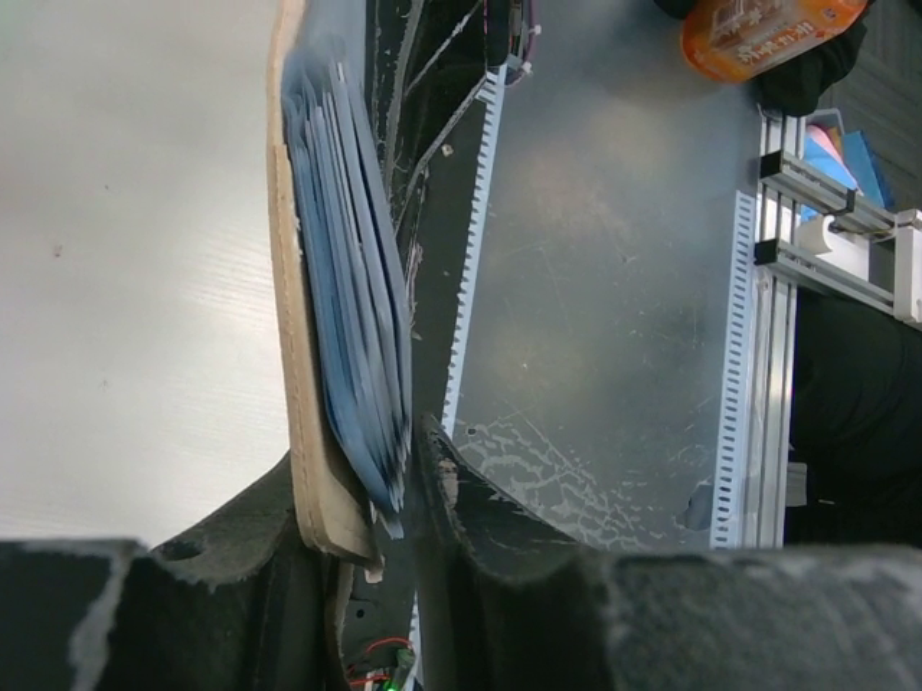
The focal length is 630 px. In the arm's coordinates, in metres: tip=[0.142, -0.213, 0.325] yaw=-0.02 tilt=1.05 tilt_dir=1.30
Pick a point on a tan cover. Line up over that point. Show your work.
Tan cover: at (332, 497)
Where the gripper would land: (195, 422)
Gap right in the picture ~ -0.025 m (measured parallel to the ground, though from here the point appears right of the landing spot)
Gap up in the picture ~ -0.011 m
Picture right, in the arm's axes = (cos(yaw), sin(yaw)) = (cos(-0.02), sin(-0.02)) = (1.000, -0.020)
Picture up, in the arm's axes = (-sin(yaw), cos(yaw)) = (0.020, 1.000)
Move = gap right * picture right + gap up * picture up = -0.025 * (1.000, -0.020) + (-0.011) * (0.020, 1.000) = (-0.025, -0.010) m
Target = tip + move = (0.142, -0.213) + (-0.025, -0.010) = (0.117, -0.223) m
Distance to move = sqrt((-0.025)**2 + (-0.010)**2) = 0.027 m
Already lined up (within 0.02 m)? 0.027 >= 0.02, so no
